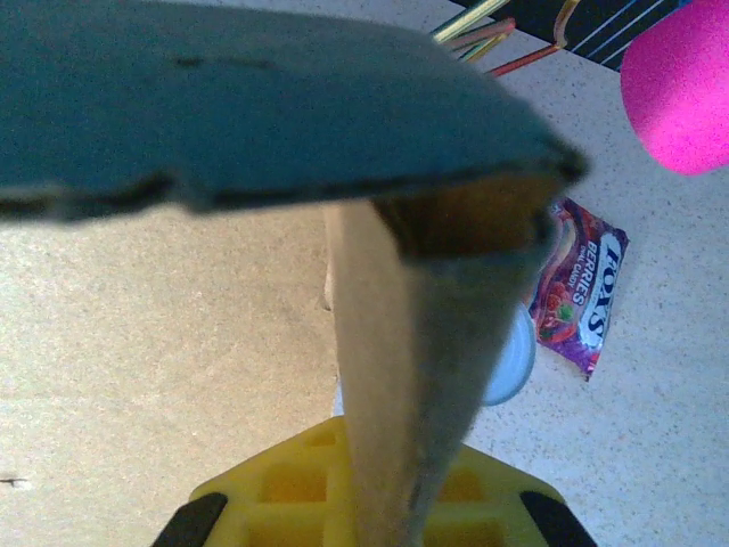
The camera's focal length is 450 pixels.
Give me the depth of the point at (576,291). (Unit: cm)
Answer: 33 cm
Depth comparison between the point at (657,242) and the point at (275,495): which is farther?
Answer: the point at (657,242)
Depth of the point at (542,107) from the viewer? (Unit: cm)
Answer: 39 cm
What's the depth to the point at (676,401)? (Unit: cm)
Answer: 40 cm
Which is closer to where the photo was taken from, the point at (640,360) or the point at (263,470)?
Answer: the point at (263,470)
